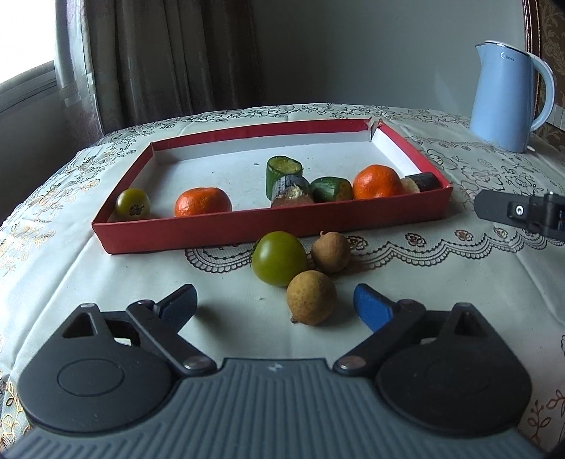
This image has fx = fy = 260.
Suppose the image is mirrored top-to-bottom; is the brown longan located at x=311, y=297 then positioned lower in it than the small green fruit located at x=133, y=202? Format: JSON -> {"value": "no"}
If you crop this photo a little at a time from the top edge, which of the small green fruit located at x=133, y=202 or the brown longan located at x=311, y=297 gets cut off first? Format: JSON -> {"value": "the small green fruit"}
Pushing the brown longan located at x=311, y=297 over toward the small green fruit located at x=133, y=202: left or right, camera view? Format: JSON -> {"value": "left"}
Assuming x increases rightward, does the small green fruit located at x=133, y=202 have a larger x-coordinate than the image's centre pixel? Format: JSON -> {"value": "no"}
